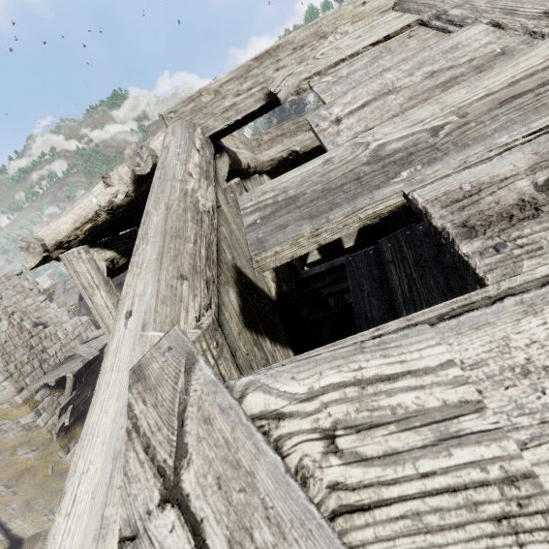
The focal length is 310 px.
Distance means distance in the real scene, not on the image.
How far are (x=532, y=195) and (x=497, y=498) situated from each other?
3.21ft

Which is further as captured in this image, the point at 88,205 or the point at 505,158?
the point at 88,205

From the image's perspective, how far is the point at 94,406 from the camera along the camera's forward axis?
1.17 m

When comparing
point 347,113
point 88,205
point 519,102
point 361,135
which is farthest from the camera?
point 88,205

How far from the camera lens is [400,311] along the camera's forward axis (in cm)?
240

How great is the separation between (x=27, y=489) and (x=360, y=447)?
64.4 feet

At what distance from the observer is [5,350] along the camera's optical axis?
13.0 m

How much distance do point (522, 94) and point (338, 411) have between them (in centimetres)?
159

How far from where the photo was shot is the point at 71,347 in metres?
16.2

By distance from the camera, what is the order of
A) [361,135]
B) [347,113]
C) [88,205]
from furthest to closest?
1. [88,205]
2. [347,113]
3. [361,135]

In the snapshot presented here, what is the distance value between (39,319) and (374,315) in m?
20.9

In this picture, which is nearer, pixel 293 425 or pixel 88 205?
pixel 293 425

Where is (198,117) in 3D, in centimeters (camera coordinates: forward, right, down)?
(318, -77, -160)

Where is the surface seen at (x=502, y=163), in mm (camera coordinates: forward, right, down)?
(1219, 911, -446)

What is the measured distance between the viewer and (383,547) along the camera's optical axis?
0.65m

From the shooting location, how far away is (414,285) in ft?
8.03

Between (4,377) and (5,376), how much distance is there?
5 cm

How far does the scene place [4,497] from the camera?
46.5 ft

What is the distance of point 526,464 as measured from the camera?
646mm

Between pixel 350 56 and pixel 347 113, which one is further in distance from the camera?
pixel 350 56

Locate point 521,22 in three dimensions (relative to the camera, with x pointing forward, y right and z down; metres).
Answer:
(1.65, 1.34, -1.36)

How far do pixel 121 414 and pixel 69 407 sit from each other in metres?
15.8

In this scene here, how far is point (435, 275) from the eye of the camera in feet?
7.77
